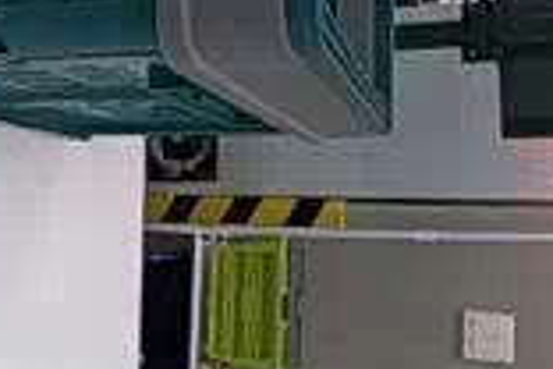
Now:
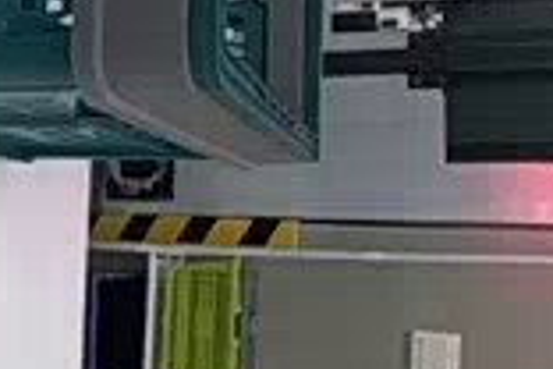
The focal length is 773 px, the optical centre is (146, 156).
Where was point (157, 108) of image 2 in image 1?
[244, 73]
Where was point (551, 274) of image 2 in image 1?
out of view
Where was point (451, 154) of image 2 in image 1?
[507, 128]
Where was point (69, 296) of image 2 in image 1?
[126, 277]
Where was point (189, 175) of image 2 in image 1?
[232, 155]
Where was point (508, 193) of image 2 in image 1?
out of view
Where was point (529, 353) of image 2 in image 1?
out of view
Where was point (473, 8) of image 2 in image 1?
out of view
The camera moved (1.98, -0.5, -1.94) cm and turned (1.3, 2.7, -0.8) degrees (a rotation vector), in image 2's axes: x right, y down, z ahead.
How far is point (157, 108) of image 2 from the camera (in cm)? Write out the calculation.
Match in image 1: (244, 73)
Lens distortion: small
Corrected for the turn = (244, 73) rotated by (-1.3, -2.7, 0.8) degrees = (208, 92)
Shift in x = 208 − 157 = 51 px
Pixels from centre = 208 − 146 = 62 px
Depth = (focal length × move right − pixels from centre × move ahead) / shift = (773 × 1.98 − 62 × (-1.94)) / 51 = (1530.54 − (-120.28)) / 51 = 1650.82 / 51 = 32.4 cm
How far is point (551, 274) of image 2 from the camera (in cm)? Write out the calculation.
Match in image 1: out of view, so can't triangulate
Depth by eye ≈ 200.4 cm
